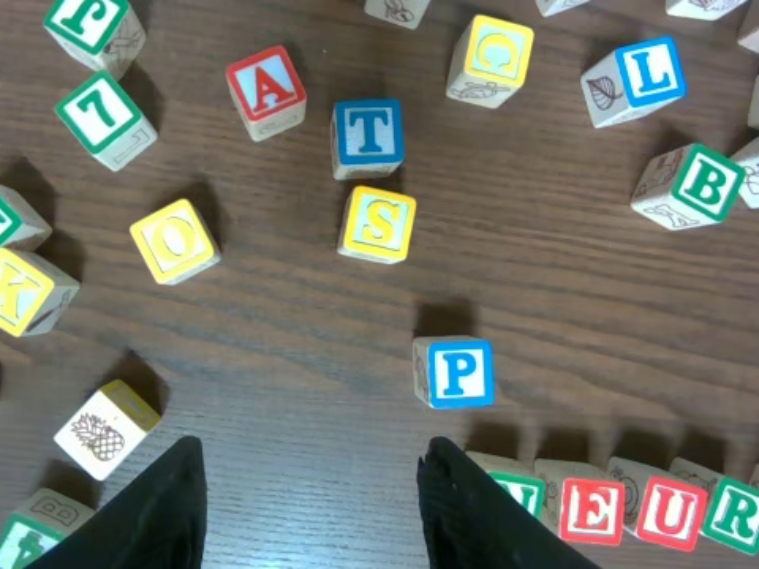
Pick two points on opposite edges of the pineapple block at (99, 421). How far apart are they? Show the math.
Actual size ~ 3.0 cm
Edge pixels: (82, 405), (131, 451)
Size in pixels = sqrt((131 - 82)**2 + (451 - 405)**2) = 67 px
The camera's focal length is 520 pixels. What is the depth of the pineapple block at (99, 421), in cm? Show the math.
Distance from the camera = focal length * actual size / size in pixels = 520 * 3.0 / 67 = 23.3 cm
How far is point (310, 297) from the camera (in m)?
0.264
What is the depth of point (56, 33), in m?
0.232
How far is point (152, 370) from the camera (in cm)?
25.9
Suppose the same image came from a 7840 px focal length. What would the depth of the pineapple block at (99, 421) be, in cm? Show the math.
Distance from the camera = focal length * actual size / size in pixels = 7840 * 3.0 / 67 = 351.0 cm
